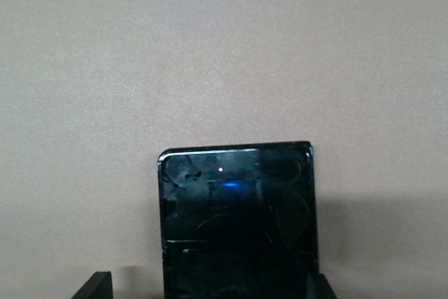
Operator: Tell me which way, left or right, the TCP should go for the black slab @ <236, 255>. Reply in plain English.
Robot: Right, as far as I can tell.
